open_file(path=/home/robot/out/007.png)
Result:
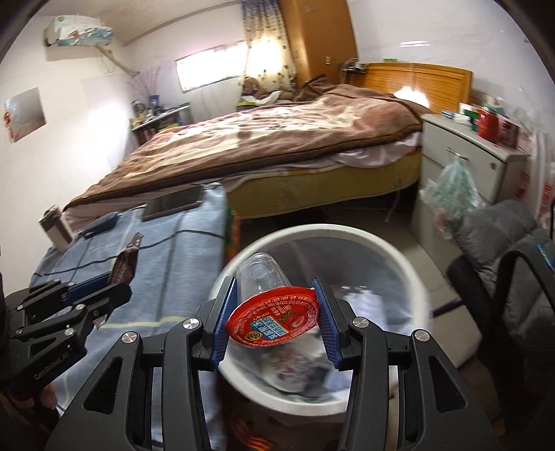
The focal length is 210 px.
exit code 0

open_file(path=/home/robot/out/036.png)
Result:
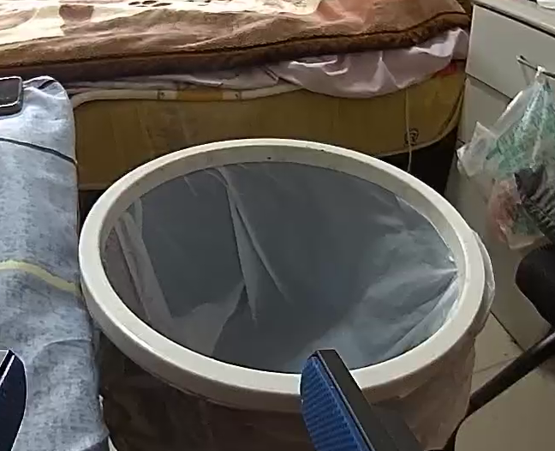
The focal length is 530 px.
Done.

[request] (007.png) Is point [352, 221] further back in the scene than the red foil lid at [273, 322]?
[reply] Yes
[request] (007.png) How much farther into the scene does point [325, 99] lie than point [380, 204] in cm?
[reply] 54.9
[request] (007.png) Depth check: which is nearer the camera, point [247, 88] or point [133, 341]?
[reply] point [133, 341]
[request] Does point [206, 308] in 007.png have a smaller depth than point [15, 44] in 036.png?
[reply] Yes
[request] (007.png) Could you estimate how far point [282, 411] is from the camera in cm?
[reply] 12.8
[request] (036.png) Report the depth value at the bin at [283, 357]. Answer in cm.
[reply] 44.5
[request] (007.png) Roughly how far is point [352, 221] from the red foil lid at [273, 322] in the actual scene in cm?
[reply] 102.0
